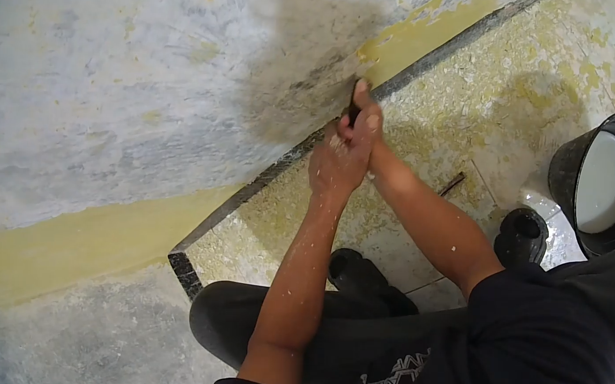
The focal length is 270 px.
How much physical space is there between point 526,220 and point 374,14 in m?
0.482

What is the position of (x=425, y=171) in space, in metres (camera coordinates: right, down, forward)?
(0.253, -0.041, 0.543)

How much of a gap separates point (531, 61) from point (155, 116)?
0.668 meters

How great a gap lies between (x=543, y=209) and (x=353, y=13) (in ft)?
1.781

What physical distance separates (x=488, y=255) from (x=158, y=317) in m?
1.047

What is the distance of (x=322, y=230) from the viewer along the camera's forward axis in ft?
1.187

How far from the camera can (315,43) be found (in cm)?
26.0

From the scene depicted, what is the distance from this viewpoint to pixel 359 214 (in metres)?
0.639

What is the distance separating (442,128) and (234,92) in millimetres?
432

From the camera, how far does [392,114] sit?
55.6 cm

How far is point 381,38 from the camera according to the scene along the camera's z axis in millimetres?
303

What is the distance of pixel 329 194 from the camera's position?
37.3 cm

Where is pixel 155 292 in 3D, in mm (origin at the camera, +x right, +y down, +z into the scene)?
(-586, 390, 870)

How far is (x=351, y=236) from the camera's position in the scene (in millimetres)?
657

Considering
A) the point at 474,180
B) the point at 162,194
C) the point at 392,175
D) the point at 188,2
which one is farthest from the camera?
the point at 474,180

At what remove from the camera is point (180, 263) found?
3.364 feet

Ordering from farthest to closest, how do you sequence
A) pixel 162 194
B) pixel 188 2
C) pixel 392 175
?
pixel 162 194, pixel 392 175, pixel 188 2

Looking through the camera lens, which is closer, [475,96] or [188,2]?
[188,2]

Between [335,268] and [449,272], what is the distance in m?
0.354

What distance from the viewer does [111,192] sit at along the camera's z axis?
0.327m

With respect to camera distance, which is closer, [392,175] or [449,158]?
[392,175]

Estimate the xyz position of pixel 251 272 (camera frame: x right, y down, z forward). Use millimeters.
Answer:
(-193, 273, 878)

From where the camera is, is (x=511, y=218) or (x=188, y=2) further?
(x=511, y=218)
